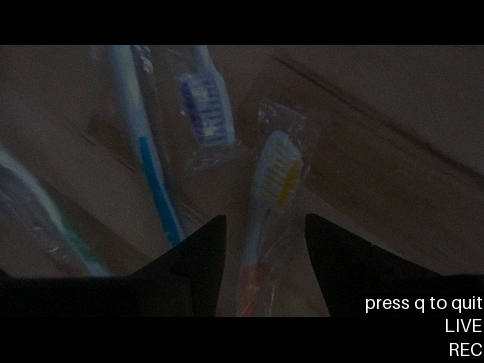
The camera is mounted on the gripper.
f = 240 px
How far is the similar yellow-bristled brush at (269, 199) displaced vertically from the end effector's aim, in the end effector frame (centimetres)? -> 1.2 cm up in the wrist view.
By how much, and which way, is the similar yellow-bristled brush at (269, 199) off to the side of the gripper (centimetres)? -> It comes to 0.1 cm to the left.
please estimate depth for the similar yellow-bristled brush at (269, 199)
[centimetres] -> It's about 10.3 cm away.
